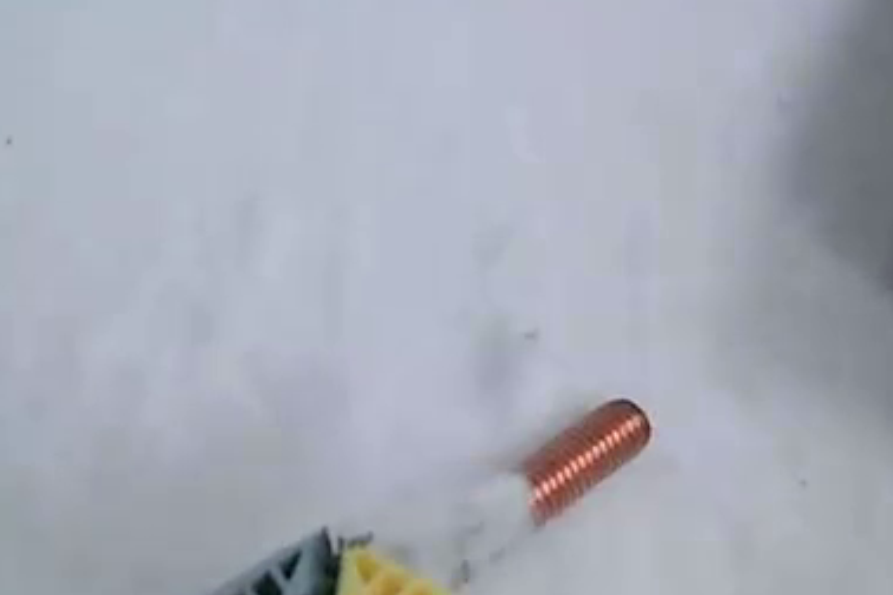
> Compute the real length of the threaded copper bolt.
2.2 cm.
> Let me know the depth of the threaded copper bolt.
16.1 cm.
